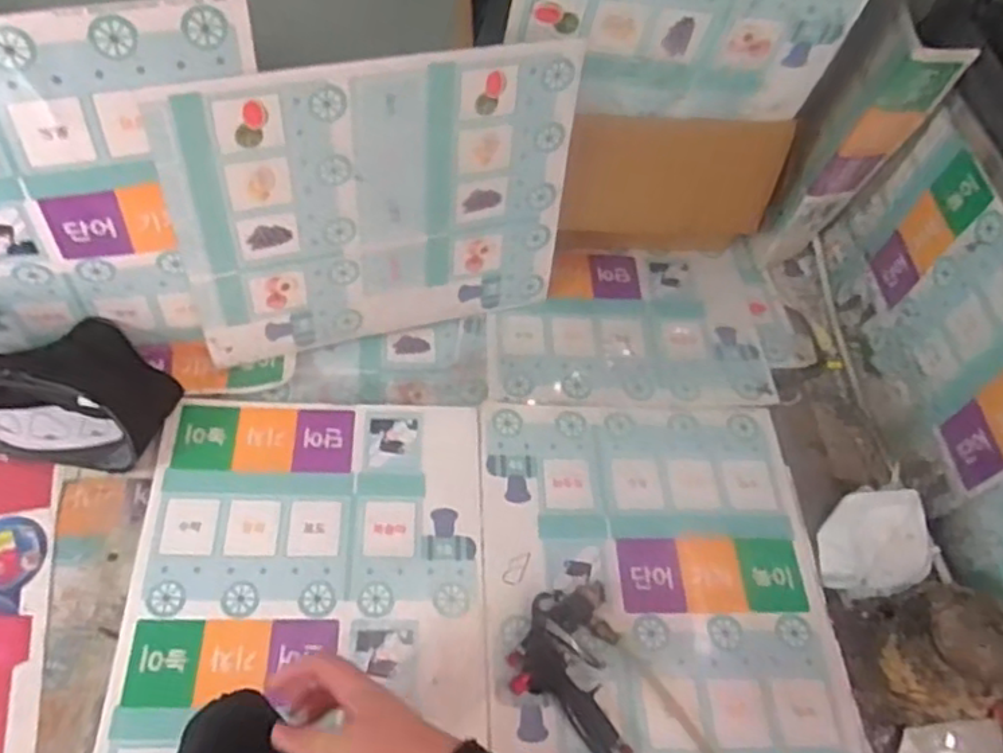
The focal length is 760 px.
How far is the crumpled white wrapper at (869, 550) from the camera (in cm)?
90.1
